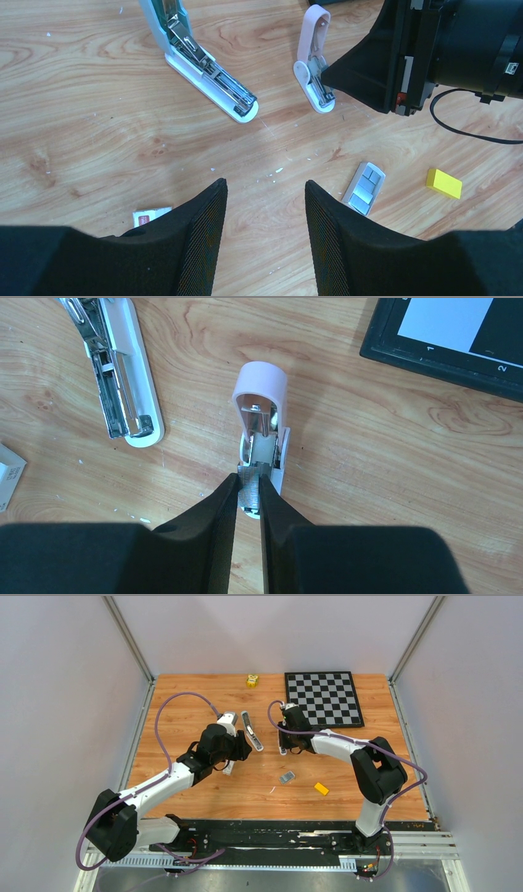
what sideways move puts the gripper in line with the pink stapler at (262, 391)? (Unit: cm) right 0.7
